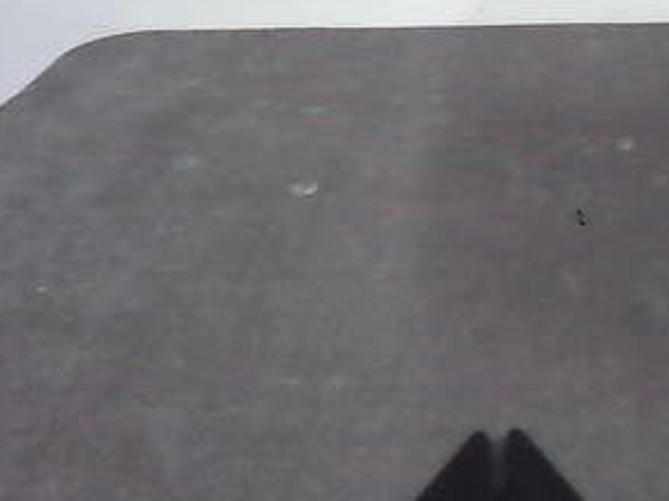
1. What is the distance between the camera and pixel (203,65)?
28.3 in.
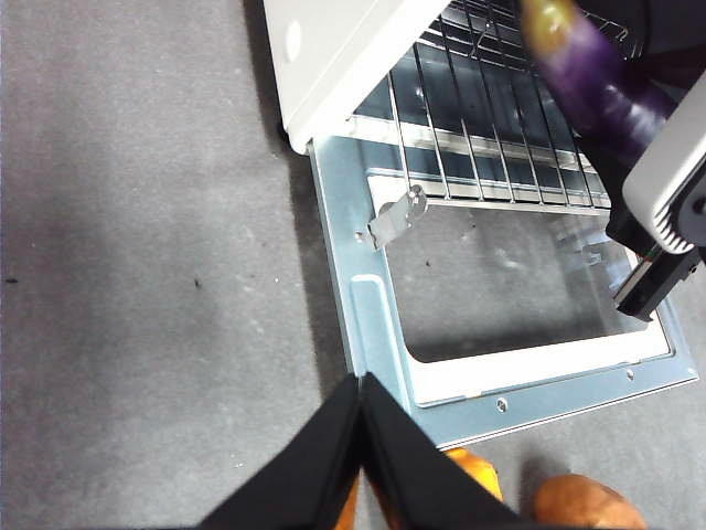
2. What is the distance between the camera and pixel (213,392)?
9.1 in.
